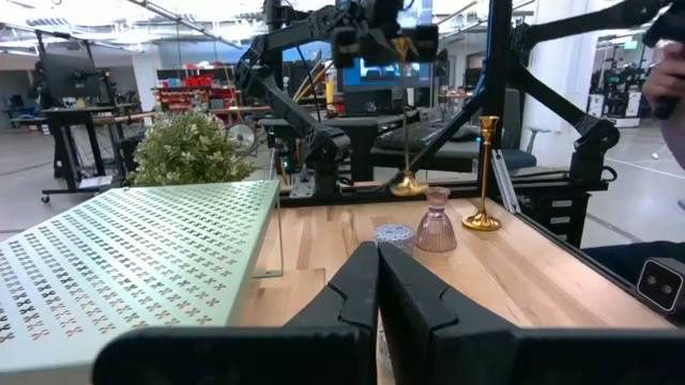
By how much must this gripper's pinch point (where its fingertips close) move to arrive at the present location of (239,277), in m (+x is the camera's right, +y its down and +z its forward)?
(-0.075, 0.031, 0.103)

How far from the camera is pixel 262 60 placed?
72.6 cm

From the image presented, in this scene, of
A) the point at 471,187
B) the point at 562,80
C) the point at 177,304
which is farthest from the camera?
the point at 562,80

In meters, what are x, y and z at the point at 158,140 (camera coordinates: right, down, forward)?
(-0.279, -0.082, 0.514)

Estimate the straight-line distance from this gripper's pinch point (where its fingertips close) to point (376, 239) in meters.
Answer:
0.382

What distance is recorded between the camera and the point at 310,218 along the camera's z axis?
1.820 ft

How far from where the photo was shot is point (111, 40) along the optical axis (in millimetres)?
3776

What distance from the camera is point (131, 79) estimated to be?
12.876 feet

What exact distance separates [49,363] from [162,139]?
0.423 m

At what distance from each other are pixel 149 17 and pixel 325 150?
408.3 cm

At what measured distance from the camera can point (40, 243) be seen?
0.862ft

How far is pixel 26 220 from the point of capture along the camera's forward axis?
2.443 metres

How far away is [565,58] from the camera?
3.176 metres

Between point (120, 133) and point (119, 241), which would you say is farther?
point (120, 133)

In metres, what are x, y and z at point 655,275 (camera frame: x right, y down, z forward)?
(0.319, 0.082, 0.353)

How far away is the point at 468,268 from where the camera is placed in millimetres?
405

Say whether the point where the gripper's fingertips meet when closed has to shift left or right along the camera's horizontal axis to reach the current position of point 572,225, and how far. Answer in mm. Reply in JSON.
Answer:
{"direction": "right", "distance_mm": 520}

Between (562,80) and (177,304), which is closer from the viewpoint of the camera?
(177,304)

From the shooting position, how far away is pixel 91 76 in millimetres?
3534

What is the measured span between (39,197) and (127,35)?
6.568 ft

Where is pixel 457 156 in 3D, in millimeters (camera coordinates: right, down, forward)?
(253, -88, 784)

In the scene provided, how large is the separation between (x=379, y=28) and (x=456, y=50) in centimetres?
353.6

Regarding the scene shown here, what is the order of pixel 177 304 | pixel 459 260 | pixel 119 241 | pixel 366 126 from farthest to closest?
pixel 366 126
pixel 459 260
pixel 119 241
pixel 177 304

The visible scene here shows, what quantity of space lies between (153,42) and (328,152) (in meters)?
4.121

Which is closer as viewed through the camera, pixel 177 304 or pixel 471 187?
pixel 177 304

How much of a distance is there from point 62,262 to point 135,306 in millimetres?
92

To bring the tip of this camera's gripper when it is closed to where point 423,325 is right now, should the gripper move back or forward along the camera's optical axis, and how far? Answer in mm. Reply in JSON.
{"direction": "back", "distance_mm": 48}
